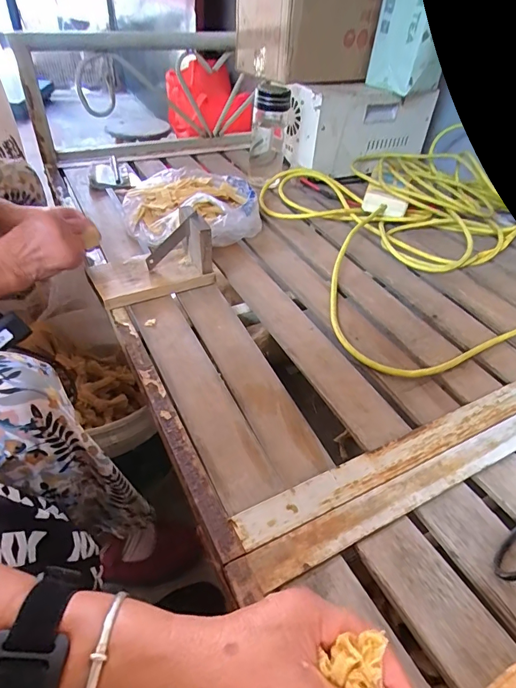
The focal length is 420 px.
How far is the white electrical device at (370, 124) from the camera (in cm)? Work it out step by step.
Edge pixels: (287, 125), (426, 137)
True size ≈ 30.1 cm
Size in the image = √((426 - 287)² + (137 - 125)²) = 140 px
Depth = focal length · true size / size in the image = 420 · 30.1 / 140 = 90.3 cm
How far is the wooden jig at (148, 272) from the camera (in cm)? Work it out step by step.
Edge pixels: (88, 276), (212, 241)
True size ≈ 17.6 cm
Size in the image = √((212 - 88)² + (276 - 241)²) = 129 px
Depth = focal length · true size / size in the image = 420 · 17.6 / 129 = 57.3 cm
